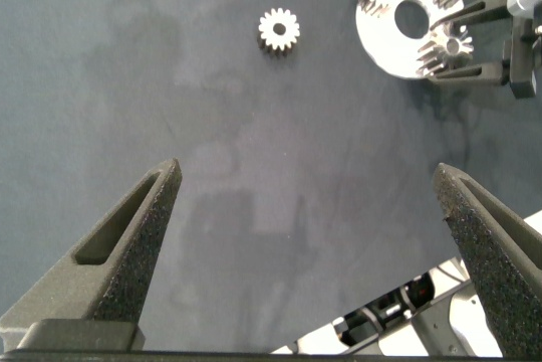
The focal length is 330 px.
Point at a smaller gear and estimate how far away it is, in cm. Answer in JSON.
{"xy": [278, 28], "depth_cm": 34.3}
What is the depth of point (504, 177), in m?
0.41
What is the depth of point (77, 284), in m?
0.07
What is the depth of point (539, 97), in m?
0.42
